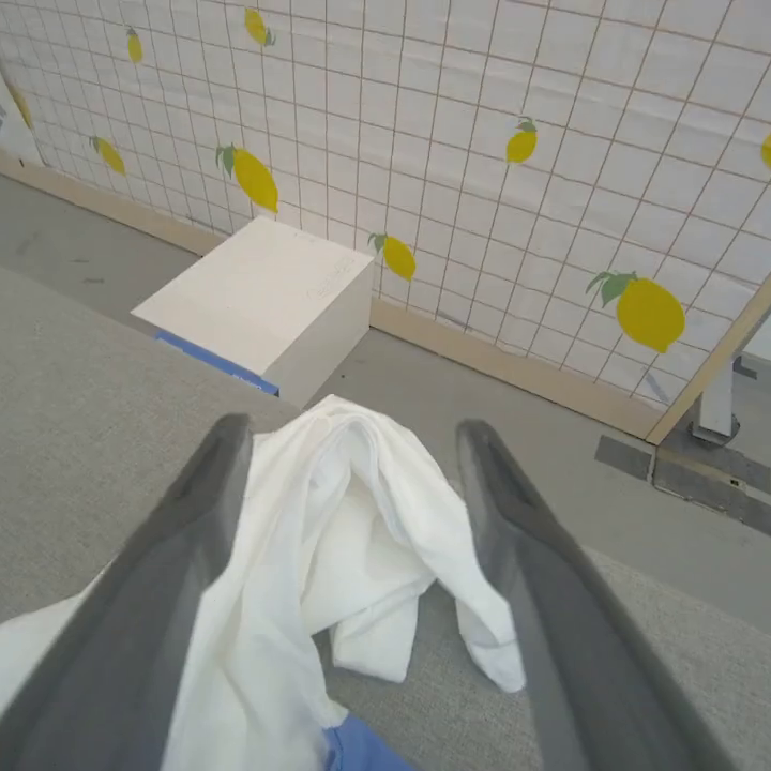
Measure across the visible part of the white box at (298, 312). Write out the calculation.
True size ≈ 27.3 cm
Edges: (203, 257), (356, 345)
Size in the image = √((356 − 203)² + (345 − 257)²) = 177 px
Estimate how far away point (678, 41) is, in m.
0.46
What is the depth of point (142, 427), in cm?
31.5
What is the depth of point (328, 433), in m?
0.22
